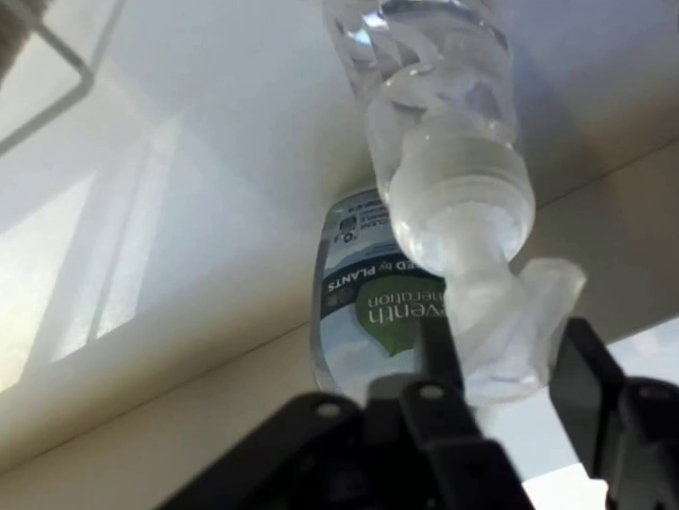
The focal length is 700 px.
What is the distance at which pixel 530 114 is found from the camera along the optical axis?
0.340 m

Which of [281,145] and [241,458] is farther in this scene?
[281,145]

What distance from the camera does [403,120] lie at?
235 millimetres

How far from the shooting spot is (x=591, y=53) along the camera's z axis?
31.8cm

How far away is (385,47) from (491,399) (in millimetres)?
163

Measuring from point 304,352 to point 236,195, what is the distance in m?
0.113

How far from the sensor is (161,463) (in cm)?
45.2

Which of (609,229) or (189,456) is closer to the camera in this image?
(609,229)

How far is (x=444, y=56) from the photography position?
0.258m

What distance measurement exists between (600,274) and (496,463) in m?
0.248

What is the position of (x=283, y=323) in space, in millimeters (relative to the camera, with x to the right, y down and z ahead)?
(-36, 44, 449)

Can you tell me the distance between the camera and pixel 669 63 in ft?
1.049

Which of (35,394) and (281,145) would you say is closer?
(281,145)

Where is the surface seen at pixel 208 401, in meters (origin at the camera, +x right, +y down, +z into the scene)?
(-0.087, 0.097, 0.463)

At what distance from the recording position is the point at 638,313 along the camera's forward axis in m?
0.297

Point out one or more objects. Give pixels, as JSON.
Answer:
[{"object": "clear pump bottle", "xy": [462, 174]}]

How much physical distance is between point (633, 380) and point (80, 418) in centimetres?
47.0

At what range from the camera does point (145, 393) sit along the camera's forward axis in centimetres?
49.7
